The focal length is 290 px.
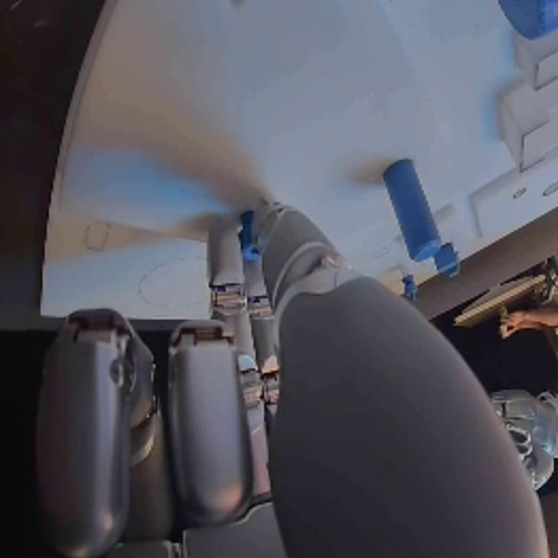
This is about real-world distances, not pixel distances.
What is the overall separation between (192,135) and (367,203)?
0.11m

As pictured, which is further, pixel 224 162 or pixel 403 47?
pixel 224 162

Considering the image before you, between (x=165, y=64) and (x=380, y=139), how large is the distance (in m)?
0.10

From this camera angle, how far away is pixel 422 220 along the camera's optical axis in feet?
0.37

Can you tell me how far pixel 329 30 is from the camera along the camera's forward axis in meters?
0.08

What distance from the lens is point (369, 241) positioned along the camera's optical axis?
0.21 meters

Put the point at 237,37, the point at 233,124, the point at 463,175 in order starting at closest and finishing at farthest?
the point at 237,37
the point at 233,124
the point at 463,175

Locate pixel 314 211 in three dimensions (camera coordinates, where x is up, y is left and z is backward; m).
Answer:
(0.031, -0.020, -0.163)

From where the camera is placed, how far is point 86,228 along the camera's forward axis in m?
0.12

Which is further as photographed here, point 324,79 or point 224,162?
point 224,162

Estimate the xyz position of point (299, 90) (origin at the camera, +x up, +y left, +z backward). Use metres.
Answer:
(0.055, -0.006, -0.097)

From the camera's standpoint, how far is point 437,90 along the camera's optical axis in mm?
103

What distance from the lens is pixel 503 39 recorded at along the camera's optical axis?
8.0 cm

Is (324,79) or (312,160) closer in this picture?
(324,79)

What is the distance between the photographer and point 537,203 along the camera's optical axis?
204 mm

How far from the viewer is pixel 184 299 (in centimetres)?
21.0

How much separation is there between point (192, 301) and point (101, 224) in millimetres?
102

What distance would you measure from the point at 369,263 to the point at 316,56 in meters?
0.18

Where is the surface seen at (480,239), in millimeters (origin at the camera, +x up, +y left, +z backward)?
(41, -216, -260)

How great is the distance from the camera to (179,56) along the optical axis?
76 mm

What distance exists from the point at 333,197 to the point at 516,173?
0.474ft

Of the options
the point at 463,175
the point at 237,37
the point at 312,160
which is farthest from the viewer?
the point at 463,175
